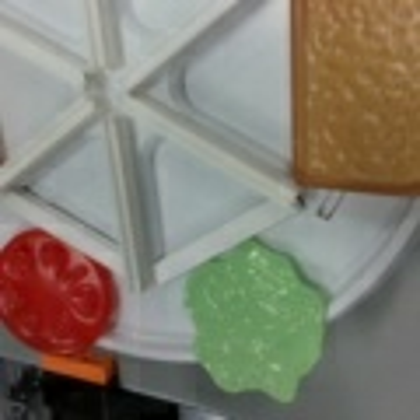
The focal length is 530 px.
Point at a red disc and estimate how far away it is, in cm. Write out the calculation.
Position in the image: (57, 299)
Opposite edges: (57, 239), (57, 351)
Size in pixels = 351 − 239 = 112 px
True size ≈ 5.9 cm
Depth = focal length × true size ÷ size in pixels = 530 × 5.9 ÷ 112 = 27.9 cm
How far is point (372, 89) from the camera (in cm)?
18.3
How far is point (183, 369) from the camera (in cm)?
38.6
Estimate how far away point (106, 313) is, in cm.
27.4
